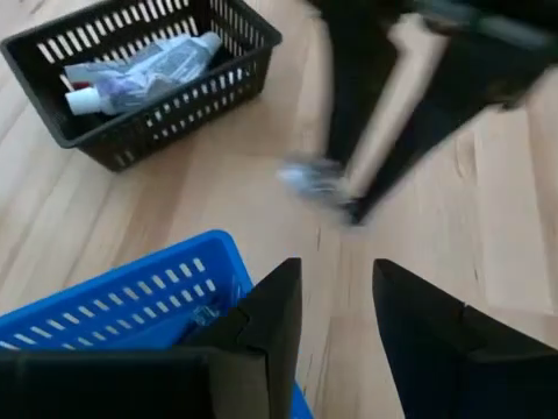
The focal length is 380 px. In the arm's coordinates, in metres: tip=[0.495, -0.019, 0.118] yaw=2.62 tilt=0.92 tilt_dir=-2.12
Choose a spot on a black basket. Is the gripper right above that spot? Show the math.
Black basket: at (140, 70)
Spot straight below the gripper: (318, 363)
Error right in the image ≈ -0.132 m
Error up in the image ≈ 0.200 m
Image right, in the arm's axes = (cos(yaw), sin(yaw)) = (cos(2.62), sin(2.62)) = (-0.867, 0.498)
Image up, in the arm's axes = (-sin(yaw), cos(yaw)) = (-0.498, -0.867)
Move = error right × image right + error up × image up = -0.132 × (-0.867, 0.498) + 0.200 × (-0.498, -0.867) = (0.015, -0.239) m
Target = tip + move = (0.495, -0.019) + (0.015, -0.239) = (0.510, -0.258) m
Length of the move = √(0.015² + (-0.239)²) = 0.239 m
Lined up (within 0.02 m)? 0.239 ≥ 0.02, so no
